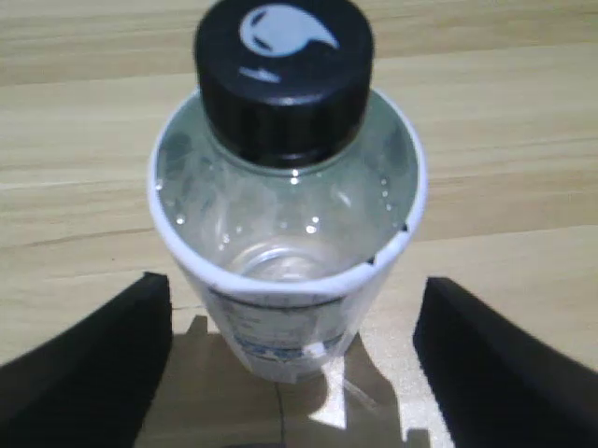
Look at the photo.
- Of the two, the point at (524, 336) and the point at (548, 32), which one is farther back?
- the point at (548, 32)
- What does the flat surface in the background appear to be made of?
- Wood or wood-look laminate
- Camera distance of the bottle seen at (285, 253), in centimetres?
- about 9.7 cm
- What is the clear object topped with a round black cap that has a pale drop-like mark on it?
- It is a bottle.
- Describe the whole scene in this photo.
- A clear bottle with a black cap stands in the middle of the view, with a white rim around it, on a light surface with wood grain. The cap has a pale printed mark on top. Two blurry dark gripper fingers reach in from the lower left and lower right.
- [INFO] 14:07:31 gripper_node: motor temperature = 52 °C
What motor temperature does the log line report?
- 52 °C
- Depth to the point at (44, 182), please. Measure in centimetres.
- about 27.9 cm
